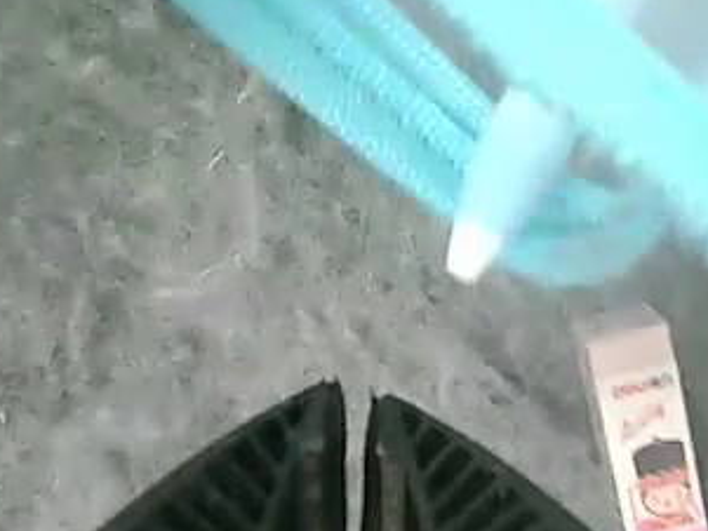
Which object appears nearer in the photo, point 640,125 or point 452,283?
point 640,125

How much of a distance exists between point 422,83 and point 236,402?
0.097 meters

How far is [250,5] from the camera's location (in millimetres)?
129

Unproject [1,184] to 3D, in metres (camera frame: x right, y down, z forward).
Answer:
(-0.064, -0.015, 0.200)

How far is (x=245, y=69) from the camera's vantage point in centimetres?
19.5

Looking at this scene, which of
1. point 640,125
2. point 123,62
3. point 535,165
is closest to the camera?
point 640,125

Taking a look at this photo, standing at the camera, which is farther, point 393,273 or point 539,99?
point 393,273

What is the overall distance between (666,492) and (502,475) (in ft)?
0.312

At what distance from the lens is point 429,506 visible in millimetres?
111

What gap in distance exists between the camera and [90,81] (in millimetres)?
195

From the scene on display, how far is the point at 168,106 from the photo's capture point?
0.196 meters

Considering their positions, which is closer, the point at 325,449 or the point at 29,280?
the point at 325,449

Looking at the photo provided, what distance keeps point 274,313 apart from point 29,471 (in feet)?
0.186

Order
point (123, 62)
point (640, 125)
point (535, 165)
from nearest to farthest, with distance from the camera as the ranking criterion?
point (640, 125) → point (535, 165) → point (123, 62)

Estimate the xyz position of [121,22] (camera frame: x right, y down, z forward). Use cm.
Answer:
(-4.1, -4.3, 19.3)

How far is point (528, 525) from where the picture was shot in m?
0.106

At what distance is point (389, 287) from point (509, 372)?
0.029 m

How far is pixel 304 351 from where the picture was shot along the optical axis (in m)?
0.206

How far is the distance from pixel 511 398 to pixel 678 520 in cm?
3.9

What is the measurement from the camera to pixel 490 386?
0.208m

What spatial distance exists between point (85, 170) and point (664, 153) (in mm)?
126

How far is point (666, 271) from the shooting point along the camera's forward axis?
0.664 feet

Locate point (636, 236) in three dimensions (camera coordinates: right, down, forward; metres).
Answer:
(0.041, -0.004, 0.151)
